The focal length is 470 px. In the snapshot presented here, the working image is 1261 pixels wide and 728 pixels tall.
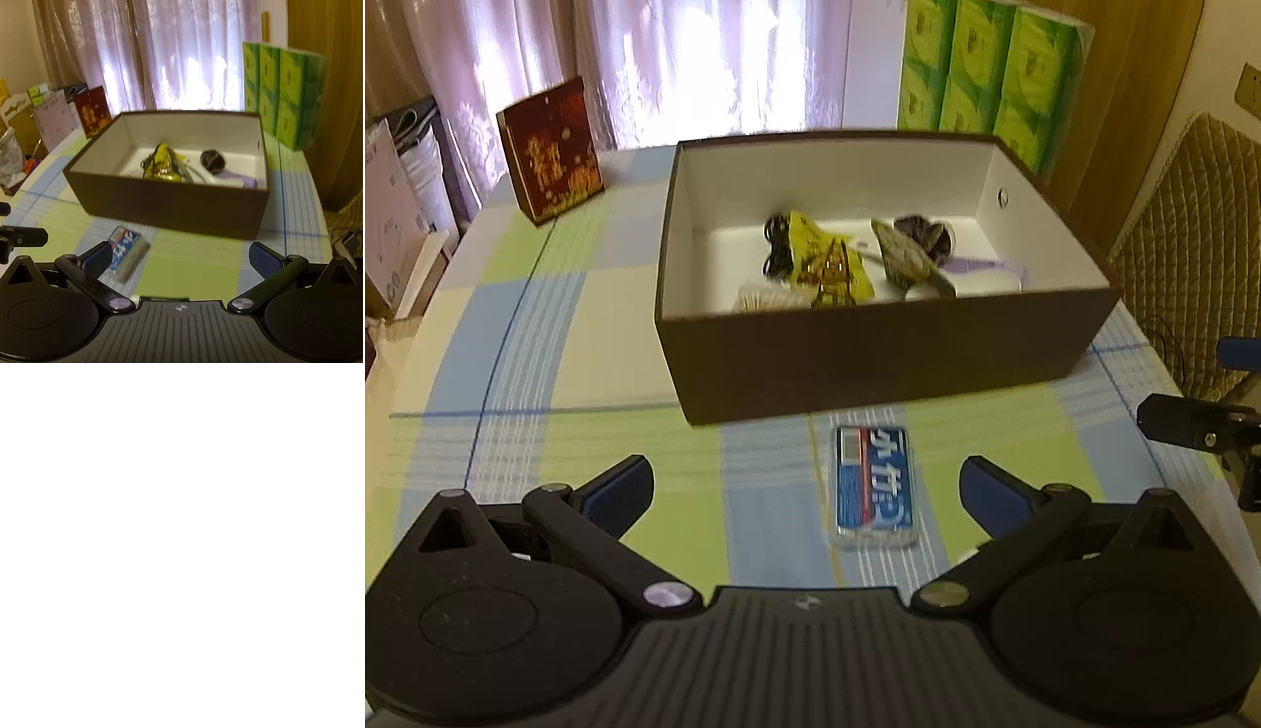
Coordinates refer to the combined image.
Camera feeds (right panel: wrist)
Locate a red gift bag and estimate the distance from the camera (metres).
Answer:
[552, 149], 0.437 metres

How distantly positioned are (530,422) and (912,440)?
0.31m

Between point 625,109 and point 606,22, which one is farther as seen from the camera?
point 625,109

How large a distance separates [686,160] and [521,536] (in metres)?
0.42

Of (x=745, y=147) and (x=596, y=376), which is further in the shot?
(x=745, y=147)

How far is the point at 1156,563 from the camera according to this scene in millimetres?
57

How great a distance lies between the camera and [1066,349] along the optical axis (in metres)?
0.35

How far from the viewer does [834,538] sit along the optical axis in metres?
0.29

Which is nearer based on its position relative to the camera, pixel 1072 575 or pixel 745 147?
pixel 1072 575

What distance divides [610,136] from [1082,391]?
1461mm

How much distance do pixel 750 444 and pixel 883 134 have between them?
0.33 metres

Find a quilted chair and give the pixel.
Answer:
(1215, 247)

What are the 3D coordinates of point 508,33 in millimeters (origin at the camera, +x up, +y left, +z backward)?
(968, 904, -904)

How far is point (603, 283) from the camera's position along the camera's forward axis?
442mm

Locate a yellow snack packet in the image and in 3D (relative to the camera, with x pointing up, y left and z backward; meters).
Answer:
[827,257], at (0.103, -0.013, -0.448)

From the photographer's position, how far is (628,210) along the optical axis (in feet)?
1.70

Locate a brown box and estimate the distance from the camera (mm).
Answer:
(880, 360), 320 mm

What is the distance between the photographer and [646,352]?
0.39 meters

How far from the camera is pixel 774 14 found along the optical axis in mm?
1109

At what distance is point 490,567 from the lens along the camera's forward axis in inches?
2.21

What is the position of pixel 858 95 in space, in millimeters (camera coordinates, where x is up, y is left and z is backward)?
(795, -140, -1231)

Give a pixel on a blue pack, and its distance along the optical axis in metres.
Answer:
[874,490], 0.295 metres
